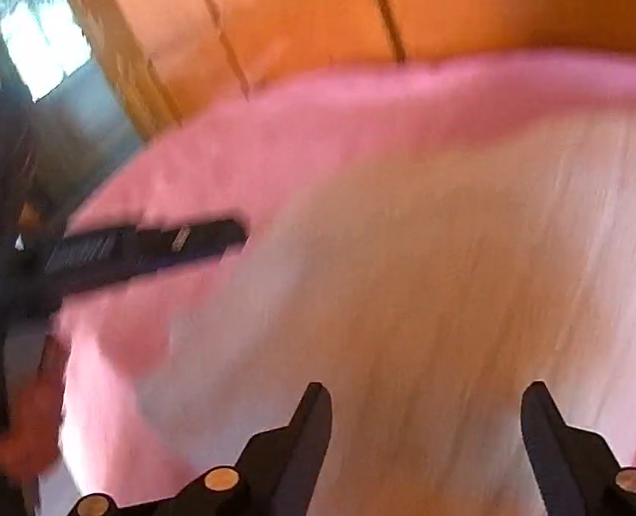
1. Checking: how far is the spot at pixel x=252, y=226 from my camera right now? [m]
About 0.38 m
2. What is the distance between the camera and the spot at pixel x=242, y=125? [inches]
About 23 in
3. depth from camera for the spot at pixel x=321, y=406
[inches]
About 4 in
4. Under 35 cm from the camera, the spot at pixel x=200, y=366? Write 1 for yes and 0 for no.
1
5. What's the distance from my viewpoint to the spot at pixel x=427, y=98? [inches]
About 17 in
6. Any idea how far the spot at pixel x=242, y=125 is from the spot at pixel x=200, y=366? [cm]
About 39 cm
